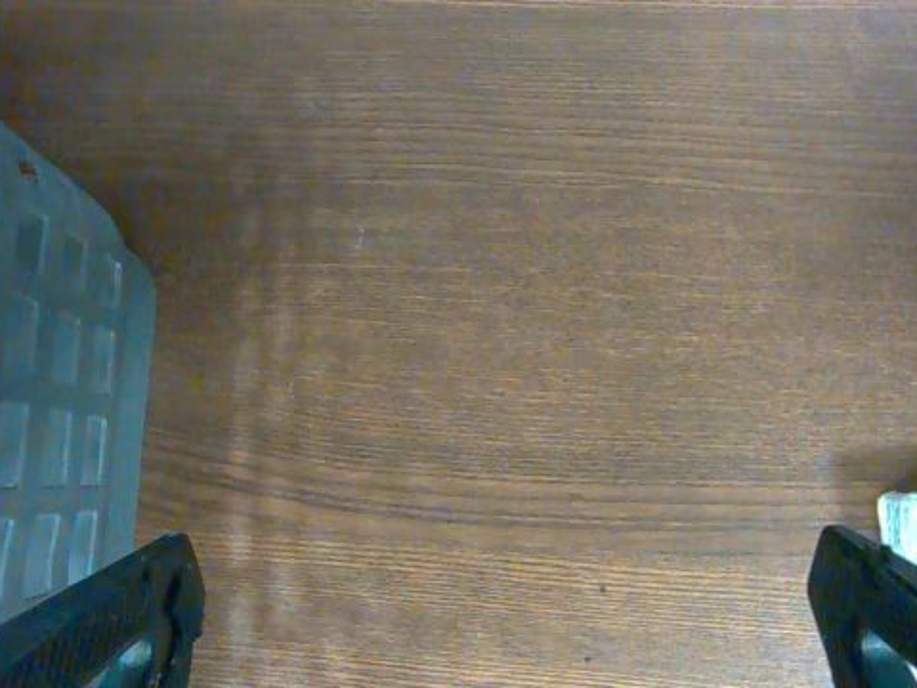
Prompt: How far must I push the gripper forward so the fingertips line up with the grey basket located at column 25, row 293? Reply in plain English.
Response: Along where the gripper points, the separation between its tips and the grey basket is 13.0 centimeters.

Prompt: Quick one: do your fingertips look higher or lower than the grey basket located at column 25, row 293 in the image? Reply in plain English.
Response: The fingertips are lower in the image.

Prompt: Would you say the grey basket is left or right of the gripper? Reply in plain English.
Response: From the hand's current position, the grey basket is to the left.

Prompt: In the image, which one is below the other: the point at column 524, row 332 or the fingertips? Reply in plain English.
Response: In the image, the fingertips are below the point at column 524, row 332.

